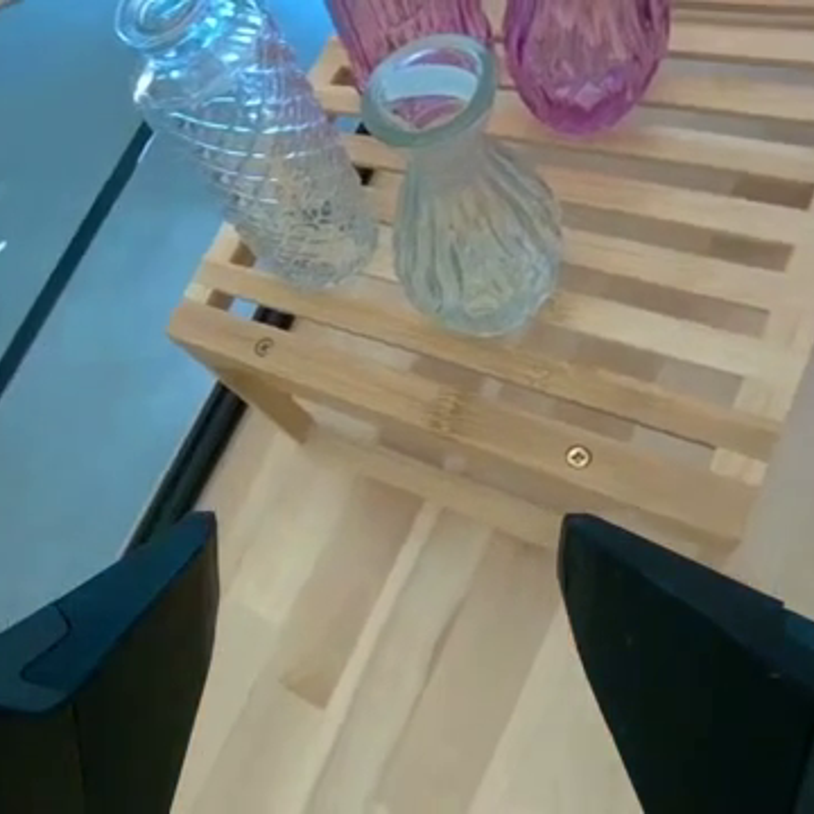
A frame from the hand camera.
I need to move sideways to line up with the ribbed pink vase at (582, 44), and the move is 83 millimetres right.
In this image, the depth of the ribbed pink vase at (582, 44) is roughly 261 millimetres.
